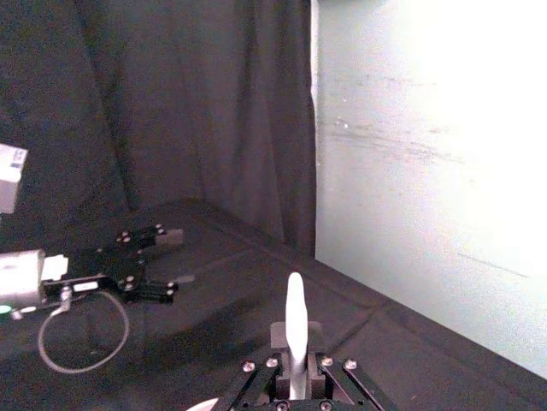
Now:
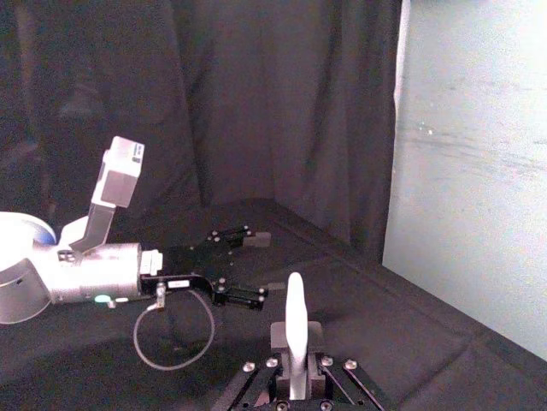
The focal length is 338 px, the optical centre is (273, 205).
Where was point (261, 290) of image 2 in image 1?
[170, 284]
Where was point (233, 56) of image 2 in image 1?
[149, 58]
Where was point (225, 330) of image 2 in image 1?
[144, 328]
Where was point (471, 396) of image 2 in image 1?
[371, 360]
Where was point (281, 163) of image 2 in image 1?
[209, 163]
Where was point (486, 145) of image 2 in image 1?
[392, 135]
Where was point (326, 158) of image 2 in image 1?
[253, 155]
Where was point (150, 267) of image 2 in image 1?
[54, 273]
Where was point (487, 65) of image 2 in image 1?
[386, 63]
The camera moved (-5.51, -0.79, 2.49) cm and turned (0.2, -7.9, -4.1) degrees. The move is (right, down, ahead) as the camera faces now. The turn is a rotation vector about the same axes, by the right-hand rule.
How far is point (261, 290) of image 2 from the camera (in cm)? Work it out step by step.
Match in image 1: (170, 284)
Lens distortion: small
Corrected for the turn = (170, 284) rotated by (-0.2, 7.9, 4.1) degrees = (214, 277)
Shift in x = 214 - 261 = -47 px
Pixels from centre = 214 - 273 = -59 px
Depth = (focal length × move right - pixels from centre × move ahead) / shift = (338 × (-5.51) - (-59) × 2.49) / (-47) = (-1862.38 - (-146.91)) / (-47) = -1715.47 / (-47) = 36.5 cm
